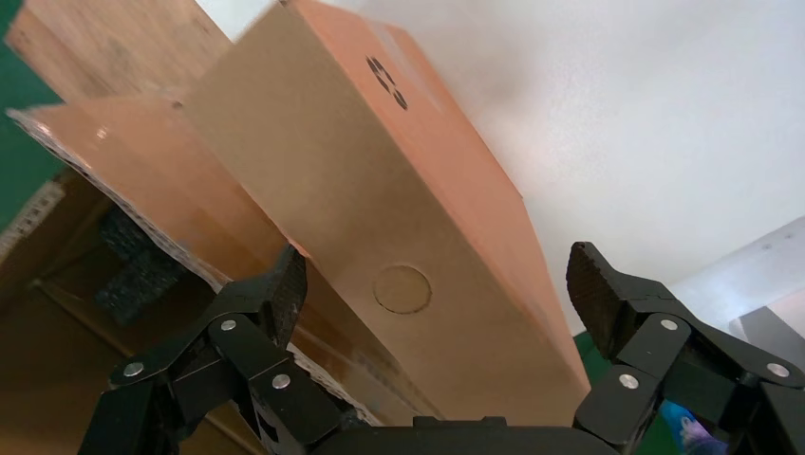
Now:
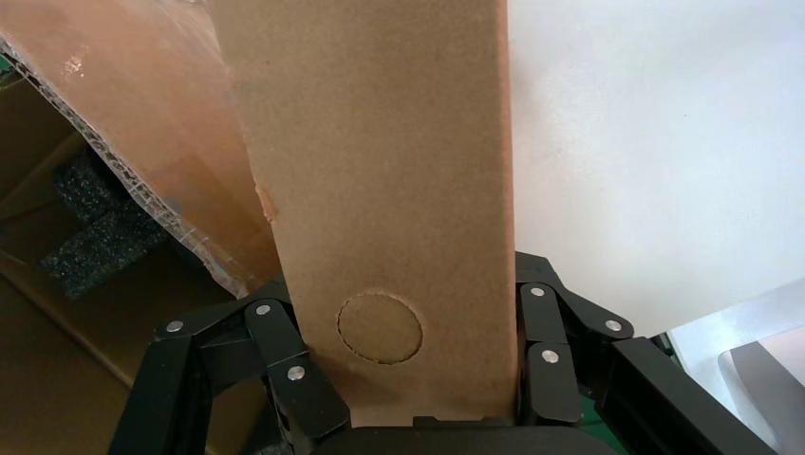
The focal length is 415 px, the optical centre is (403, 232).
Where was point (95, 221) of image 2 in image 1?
[134, 259]
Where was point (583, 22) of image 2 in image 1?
[511, 47]
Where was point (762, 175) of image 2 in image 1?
[696, 156]
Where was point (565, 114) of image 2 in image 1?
[510, 125]
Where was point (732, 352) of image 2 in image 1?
[741, 319]
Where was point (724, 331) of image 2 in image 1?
[730, 299]
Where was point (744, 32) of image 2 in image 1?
[652, 39]
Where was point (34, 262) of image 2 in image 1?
[89, 297]
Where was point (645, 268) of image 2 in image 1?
[607, 249]
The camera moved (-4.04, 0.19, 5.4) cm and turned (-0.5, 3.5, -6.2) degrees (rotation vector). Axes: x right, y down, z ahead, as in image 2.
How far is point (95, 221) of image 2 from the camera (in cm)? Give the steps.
Same point in image 1: (134, 259)
Lens distortion: small
Without the rotation = (134, 259) rotated by (0.5, -3.5, 6.2) degrees = (95, 225)
Disparity in y = 225 - 221 = 4 px, too small to triangulate
Depth: about 34.0 cm
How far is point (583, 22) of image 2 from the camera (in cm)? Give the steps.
Same point in image 1: (511, 47)
Lens distortion: small
Without the rotation = (511, 47) rotated by (0.5, -3.5, 6.2) degrees = (504, 57)
Disparity in x = 504 - 583 = -79 px
Pixels from centre = 504 - 403 = 101 px
Depth = (focal length * move right - pixels from centre * move ahead) / disparity = (415 * (-4.04) - 101 * 5.4) / (-79) = (-1676.6 - 545.4) / (-79) = -2222 / (-79) = 28.1 cm
